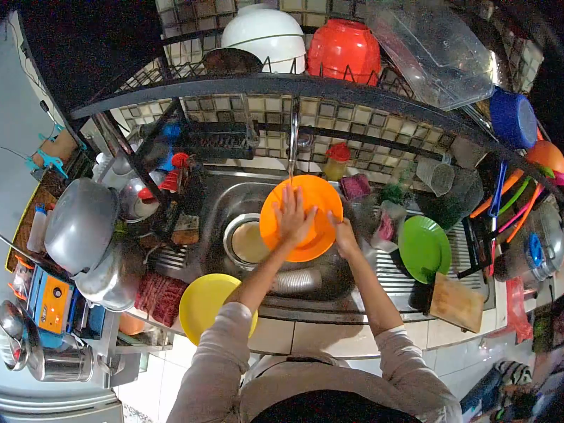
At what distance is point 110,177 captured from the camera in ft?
1.824

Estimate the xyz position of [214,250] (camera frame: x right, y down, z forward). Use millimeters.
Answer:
(-205, 117, 628)

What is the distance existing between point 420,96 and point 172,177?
1.623ft

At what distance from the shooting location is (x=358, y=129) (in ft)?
1.925

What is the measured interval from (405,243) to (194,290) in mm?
588

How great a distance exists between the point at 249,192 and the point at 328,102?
0.429m

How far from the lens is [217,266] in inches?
23.78

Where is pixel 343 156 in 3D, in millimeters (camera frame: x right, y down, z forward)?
(205, -182, 687)

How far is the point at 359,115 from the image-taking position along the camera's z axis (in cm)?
54.7

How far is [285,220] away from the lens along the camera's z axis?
552mm

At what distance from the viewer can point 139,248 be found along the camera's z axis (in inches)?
21.11

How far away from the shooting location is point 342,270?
62.9cm

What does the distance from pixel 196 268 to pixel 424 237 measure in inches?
27.57

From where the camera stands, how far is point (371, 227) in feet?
2.080

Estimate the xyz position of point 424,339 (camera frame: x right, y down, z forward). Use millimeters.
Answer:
(415, 360, 439)

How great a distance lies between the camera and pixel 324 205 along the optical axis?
0.522 m
